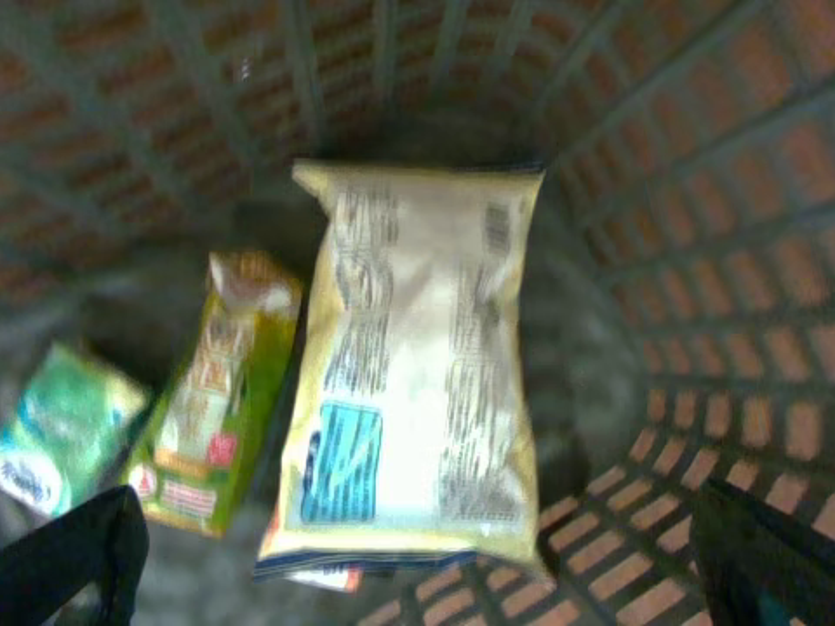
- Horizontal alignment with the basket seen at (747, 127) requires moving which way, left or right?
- Right
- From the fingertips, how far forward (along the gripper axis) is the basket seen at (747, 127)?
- 12.9 centimetres
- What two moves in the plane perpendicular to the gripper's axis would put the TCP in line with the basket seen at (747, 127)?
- 11.1 centimetres to the right and 4.5 centimetres up
